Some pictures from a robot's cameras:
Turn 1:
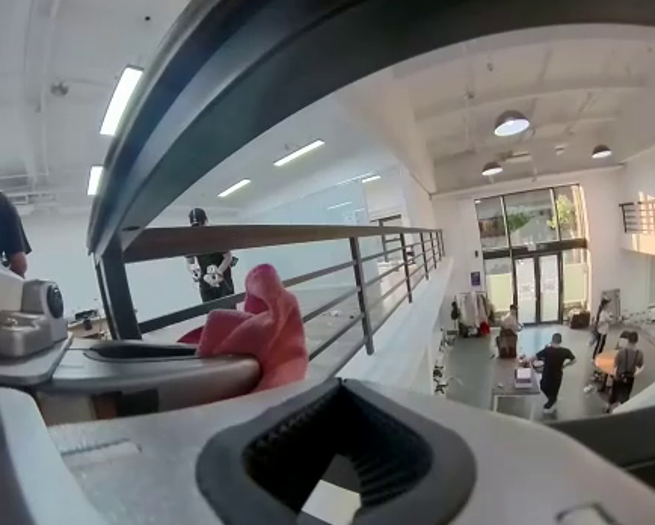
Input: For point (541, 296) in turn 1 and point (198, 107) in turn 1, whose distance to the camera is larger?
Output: Out of point (541, 296) in turn 1 and point (198, 107) in turn 1, the one further from the camera is point (541, 296) in turn 1.
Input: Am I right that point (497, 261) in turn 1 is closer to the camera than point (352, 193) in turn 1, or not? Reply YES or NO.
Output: NO.
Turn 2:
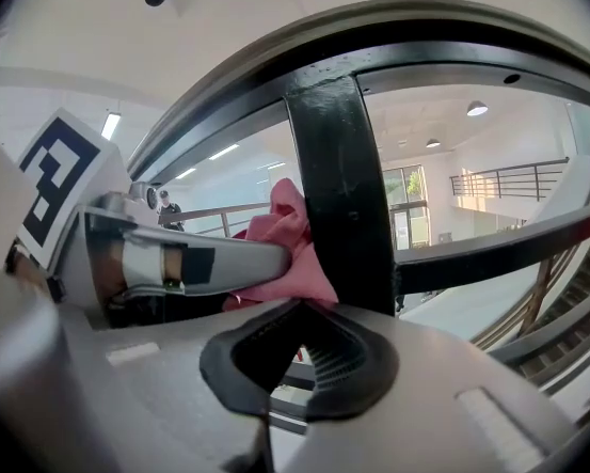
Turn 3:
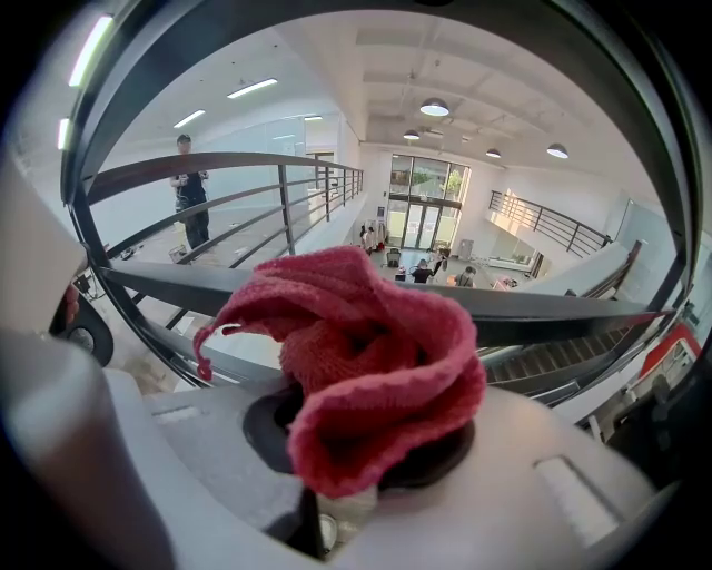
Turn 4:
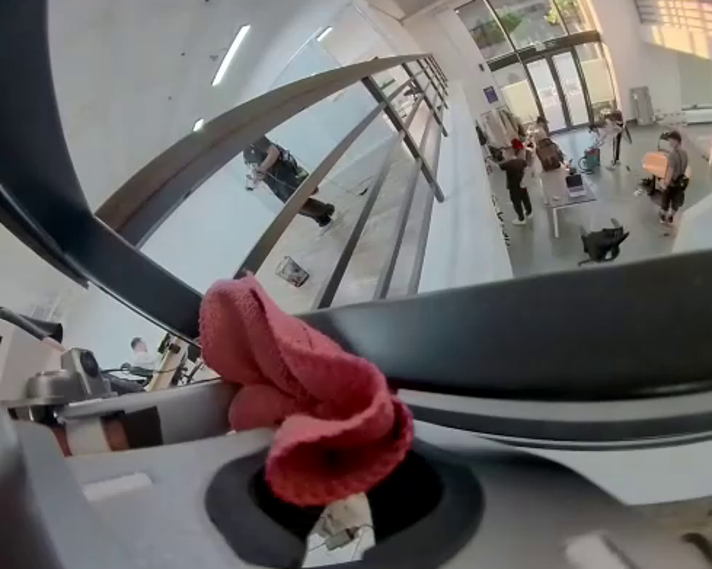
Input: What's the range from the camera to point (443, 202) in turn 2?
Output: The camera sees point (443, 202) in turn 2 at a depth of 16.9 feet.
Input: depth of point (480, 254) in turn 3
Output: Point (480, 254) in turn 3 is at a depth of 23.6 feet.
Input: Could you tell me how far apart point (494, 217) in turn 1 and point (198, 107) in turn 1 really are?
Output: The 3D distance between point (494, 217) in turn 1 and point (198, 107) in turn 1 comes to 24.5 feet.
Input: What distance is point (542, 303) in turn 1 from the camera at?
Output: The camera is separated from point (542, 303) in turn 1 by 16.6 feet.
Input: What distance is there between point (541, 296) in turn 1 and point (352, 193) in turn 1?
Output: As the crow flies, point (541, 296) in turn 1 to point (352, 193) in turn 1 is 20.7 feet.
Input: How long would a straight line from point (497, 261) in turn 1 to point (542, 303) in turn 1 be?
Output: In the real scene, point (497, 261) in turn 1 and point (542, 303) in turn 1 are separated by 6.5 feet, point to point.
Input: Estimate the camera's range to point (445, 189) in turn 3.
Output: Point (445, 189) in turn 3 appears at a camera distance of 20.1 feet.
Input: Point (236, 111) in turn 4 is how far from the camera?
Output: Point (236, 111) in turn 4 lies at roughly 1.0 feet from the camera.
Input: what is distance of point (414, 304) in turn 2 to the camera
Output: The range from the camera to point (414, 304) in turn 2 is 12.3 feet.
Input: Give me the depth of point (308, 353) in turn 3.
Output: Point (308, 353) in turn 3 lies at roughly 0.3 feet from the camera.
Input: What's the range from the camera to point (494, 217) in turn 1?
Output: Point (494, 217) in turn 1 lies at roughly 18.3 feet from the camera.
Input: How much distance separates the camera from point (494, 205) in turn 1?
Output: Looking through the camera, point (494, 205) in turn 1 is about 18.2 feet away.
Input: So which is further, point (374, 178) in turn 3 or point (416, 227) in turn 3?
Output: Between point (374, 178) in turn 3 and point (416, 227) in turn 3, the greater distance from the camera belongs to point (416, 227) in turn 3.
